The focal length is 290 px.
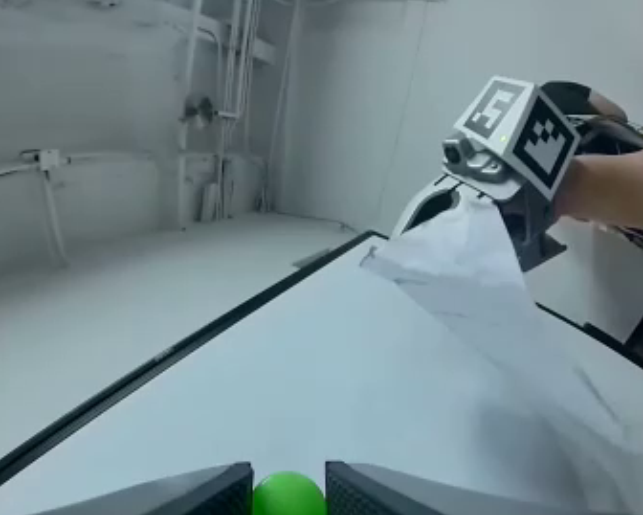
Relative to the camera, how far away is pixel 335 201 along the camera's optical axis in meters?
2.69

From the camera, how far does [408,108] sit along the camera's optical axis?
2192mm

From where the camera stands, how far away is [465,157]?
0.25 m

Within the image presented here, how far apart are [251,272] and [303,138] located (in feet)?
5.37

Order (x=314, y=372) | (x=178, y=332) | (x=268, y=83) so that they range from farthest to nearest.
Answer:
(x=268, y=83) → (x=178, y=332) → (x=314, y=372)

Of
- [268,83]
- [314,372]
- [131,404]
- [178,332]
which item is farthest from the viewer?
[268,83]

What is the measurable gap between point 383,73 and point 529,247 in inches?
96.36

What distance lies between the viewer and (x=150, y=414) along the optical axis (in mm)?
198

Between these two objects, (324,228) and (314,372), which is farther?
(324,228)

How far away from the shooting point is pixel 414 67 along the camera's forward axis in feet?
6.84

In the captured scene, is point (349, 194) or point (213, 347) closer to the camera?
point (213, 347)

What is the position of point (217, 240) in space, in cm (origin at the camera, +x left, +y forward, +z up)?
(72.4, 195.2, 13.6)

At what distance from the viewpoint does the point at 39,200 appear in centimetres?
108.4

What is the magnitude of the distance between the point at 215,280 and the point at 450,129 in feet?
6.50

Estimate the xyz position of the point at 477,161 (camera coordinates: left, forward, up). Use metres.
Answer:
(-0.133, 0.238, 0.085)

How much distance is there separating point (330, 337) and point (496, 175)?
9.91 inches

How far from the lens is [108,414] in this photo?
0.19m

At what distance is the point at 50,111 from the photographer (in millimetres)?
1130

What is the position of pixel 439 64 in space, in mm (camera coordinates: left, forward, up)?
(-887, 1993, 1468)

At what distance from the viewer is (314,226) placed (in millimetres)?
2674

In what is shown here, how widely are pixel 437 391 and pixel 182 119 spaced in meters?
2.00

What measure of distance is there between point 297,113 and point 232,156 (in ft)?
2.47

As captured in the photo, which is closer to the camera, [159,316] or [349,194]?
[159,316]
